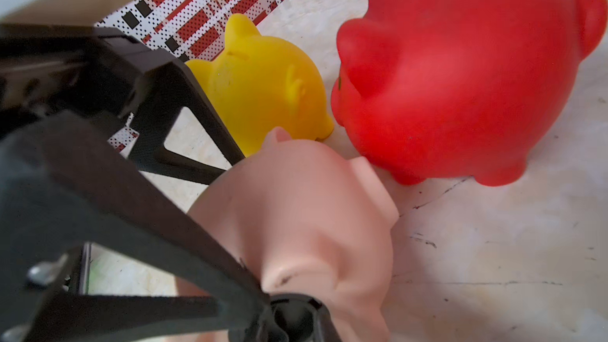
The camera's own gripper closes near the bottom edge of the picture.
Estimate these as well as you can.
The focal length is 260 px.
- In the eye-in-hand camera, how far vertically is the red piggy bank at pixel x=465, y=48 from the gripper's approach line? A rough figure will do.
- Up by 3 in.
- Could you work out how far sideways the hand must move to line up with the red piggy bank at pixel x=465, y=48? A rough figure will do.
- Right by 3 in.
- How much approach distance remains between the fingertips and the pale pink piggy bank at pixel x=299, y=211? A rough figure will do.
- 1 in.
